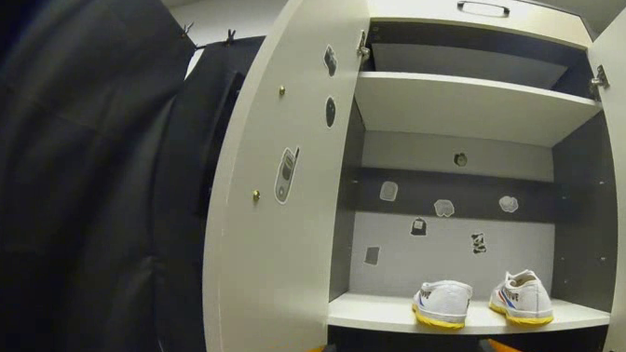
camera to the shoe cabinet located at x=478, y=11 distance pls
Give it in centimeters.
Close to 46.8 cm.
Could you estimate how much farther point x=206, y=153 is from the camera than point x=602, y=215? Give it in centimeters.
75.3 cm.
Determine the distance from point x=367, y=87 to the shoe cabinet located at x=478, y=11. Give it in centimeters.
Close to 31.2 cm.
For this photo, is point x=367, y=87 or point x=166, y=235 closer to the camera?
Point x=367, y=87, it seems.
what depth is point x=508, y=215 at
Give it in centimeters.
It's 55.5 cm away.
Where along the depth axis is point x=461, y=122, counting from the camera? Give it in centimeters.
Depth: 57.1 cm.
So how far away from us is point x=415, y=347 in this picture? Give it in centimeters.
Its depth is about 56.0 cm.
